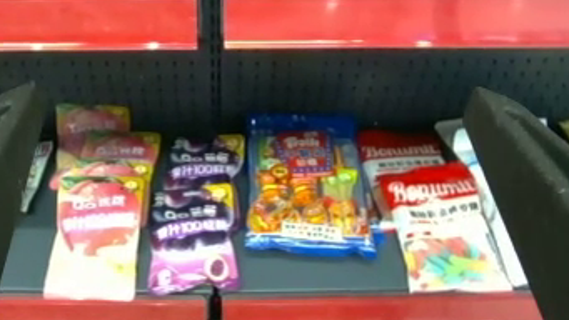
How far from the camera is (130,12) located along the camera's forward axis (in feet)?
1.18

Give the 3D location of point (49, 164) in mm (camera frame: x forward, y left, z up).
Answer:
(761, 345, -7)

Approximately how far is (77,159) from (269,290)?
334 mm

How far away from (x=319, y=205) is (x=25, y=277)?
381 mm

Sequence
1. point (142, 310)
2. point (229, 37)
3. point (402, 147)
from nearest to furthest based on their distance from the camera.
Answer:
point (229, 37) → point (142, 310) → point (402, 147)

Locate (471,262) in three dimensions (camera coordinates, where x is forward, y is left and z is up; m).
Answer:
(0.702, -0.226, -0.125)

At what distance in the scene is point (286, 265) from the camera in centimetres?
68.4

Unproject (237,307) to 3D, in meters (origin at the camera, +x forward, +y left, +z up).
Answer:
(0.658, 0.057, -0.177)

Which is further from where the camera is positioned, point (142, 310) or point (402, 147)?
point (402, 147)

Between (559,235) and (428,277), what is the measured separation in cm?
61.2

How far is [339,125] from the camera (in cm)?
82.2

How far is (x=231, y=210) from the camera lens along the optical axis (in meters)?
0.72

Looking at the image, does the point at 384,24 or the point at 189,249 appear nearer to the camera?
the point at 384,24

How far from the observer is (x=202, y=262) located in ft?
2.18

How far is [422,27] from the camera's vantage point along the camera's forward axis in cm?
38.2

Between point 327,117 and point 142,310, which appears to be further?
point 327,117

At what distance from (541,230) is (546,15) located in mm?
329

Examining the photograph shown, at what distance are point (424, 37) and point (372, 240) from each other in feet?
1.25

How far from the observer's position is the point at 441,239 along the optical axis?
70.9cm

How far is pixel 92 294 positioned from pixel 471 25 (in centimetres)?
50.1

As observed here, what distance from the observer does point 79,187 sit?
2.284 feet

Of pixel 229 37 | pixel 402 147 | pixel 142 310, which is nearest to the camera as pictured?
pixel 229 37

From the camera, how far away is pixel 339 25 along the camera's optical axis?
0.37 meters
